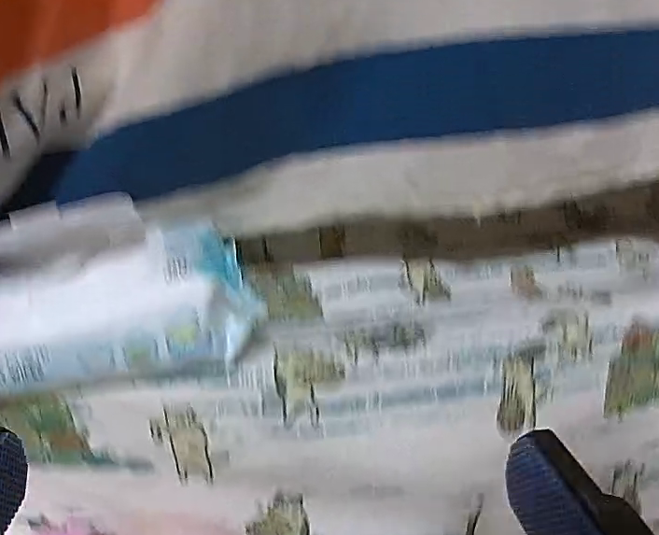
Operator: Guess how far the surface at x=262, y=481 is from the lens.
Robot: 31.7 cm
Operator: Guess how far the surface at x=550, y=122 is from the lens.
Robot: 34.0 cm
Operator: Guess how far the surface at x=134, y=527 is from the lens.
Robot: 31.0 cm
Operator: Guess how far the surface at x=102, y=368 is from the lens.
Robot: 28.0 cm
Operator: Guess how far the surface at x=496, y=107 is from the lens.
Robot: 33.6 cm
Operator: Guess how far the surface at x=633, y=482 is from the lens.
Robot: 34.8 cm
